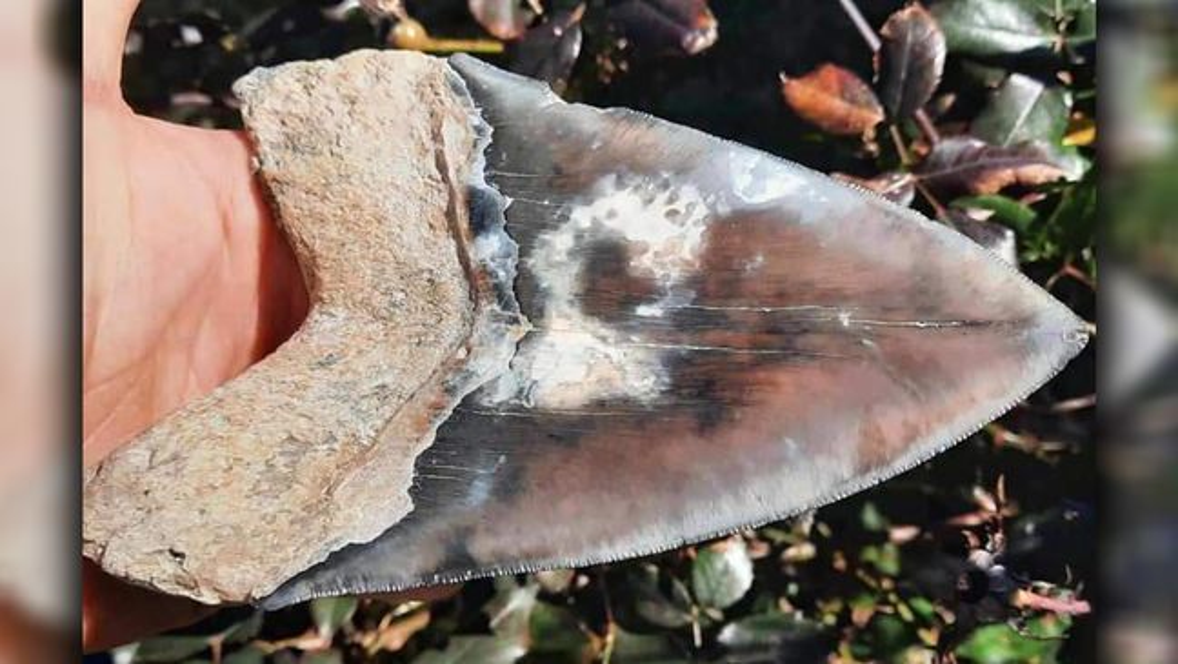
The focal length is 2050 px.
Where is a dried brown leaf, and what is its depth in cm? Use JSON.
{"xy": [986, 166], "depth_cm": 41.6}
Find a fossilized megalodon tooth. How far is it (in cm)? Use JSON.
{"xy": [571, 381], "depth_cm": 36.0}
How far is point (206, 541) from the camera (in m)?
0.353
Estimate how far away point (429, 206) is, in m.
0.377
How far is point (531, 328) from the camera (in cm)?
36.6
